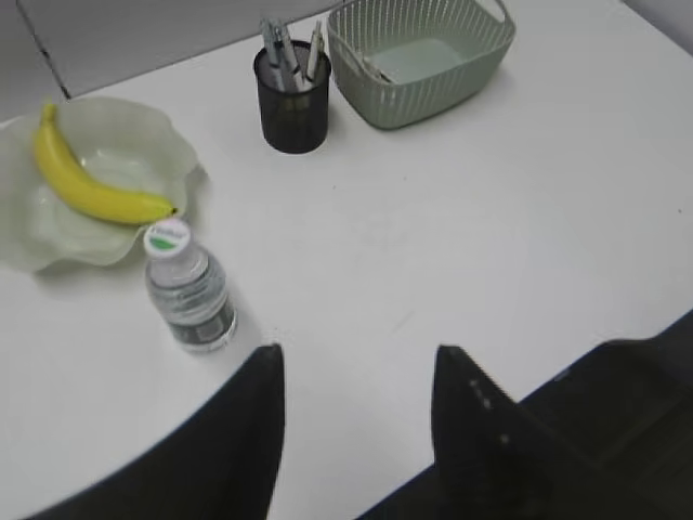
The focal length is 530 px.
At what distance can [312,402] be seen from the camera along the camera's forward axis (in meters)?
0.479

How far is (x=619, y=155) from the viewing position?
2.147 feet

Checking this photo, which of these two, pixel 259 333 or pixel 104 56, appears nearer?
pixel 259 333

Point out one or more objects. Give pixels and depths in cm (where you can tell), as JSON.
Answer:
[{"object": "bottle", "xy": [191, 286], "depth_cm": 39.3}, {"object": "waste paper", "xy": [368, 67]}]

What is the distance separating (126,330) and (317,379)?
185 mm

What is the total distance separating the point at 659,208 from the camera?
61.7 centimetres

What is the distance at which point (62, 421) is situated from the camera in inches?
17.97

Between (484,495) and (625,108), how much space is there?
2.405ft

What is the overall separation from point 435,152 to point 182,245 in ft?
1.211

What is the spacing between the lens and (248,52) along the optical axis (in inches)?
27.82

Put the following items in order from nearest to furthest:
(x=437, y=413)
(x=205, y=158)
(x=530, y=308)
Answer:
(x=437, y=413) < (x=530, y=308) < (x=205, y=158)

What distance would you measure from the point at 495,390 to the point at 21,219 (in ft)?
1.868

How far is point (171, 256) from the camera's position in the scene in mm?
360

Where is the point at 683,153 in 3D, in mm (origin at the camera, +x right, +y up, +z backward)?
(416, 107, -663)

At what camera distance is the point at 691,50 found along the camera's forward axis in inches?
30.48

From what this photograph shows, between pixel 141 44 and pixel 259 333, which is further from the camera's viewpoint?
pixel 141 44

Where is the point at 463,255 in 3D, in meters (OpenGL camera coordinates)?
(0.125, -0.016, -0.568)

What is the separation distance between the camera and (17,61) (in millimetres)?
576
